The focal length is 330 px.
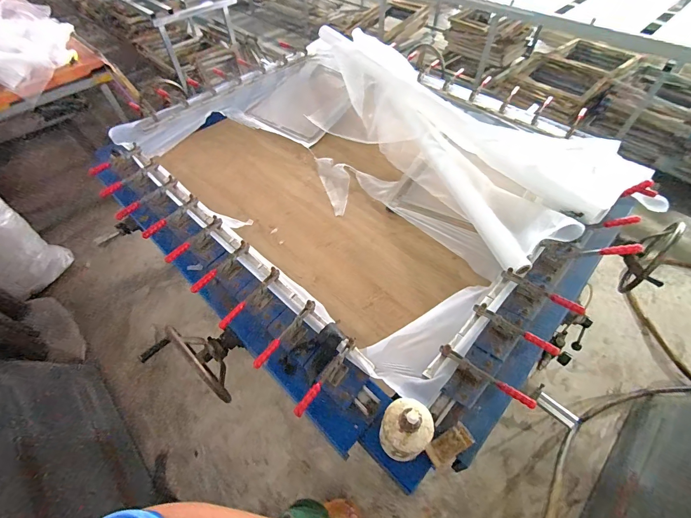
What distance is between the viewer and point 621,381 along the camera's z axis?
1428 millimetres

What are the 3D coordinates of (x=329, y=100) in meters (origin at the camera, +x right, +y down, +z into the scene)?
(-0.080, -0.803, 1.659)

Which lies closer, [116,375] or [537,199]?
[537,199]

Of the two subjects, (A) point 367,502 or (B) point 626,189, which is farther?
(A) point 367,502

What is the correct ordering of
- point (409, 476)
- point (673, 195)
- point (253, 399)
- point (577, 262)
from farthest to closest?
point (673, 195), point (253, 399), point (577, 262), point (409, 476)

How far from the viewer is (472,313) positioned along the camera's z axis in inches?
34.21

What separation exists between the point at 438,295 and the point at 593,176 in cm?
67.4

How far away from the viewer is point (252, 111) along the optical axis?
158.4cm

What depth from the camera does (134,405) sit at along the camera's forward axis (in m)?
1.417

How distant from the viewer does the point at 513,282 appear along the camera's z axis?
900mm

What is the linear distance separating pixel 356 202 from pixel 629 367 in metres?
1.442

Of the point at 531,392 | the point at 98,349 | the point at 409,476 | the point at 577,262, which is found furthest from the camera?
the point at 98,349

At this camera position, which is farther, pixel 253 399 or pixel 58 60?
pixel 58 60

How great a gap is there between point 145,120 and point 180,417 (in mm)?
1319

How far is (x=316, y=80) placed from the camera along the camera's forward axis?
1.724m

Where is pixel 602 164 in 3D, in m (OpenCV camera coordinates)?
(0.885, -0.325, 1.128)

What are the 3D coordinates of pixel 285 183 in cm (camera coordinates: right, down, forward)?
(-25.4, -31.6, 137.7)

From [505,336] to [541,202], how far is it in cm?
57.5

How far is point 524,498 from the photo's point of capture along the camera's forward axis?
1.184m

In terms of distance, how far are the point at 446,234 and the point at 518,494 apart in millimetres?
993

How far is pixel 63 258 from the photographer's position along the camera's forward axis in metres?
1.943

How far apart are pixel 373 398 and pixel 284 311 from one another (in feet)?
1.062

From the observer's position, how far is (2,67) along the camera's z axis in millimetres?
1566
